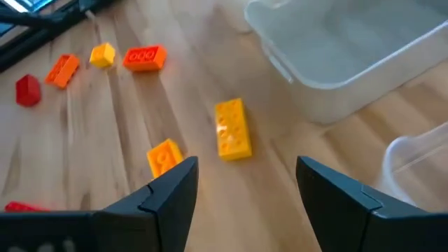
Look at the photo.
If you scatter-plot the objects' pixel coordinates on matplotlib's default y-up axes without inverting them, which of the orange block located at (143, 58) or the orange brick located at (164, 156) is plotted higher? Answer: The orange brick.
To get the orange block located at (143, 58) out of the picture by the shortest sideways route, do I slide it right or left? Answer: Left.
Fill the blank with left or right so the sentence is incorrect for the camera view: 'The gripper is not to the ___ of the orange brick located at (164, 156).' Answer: Right.
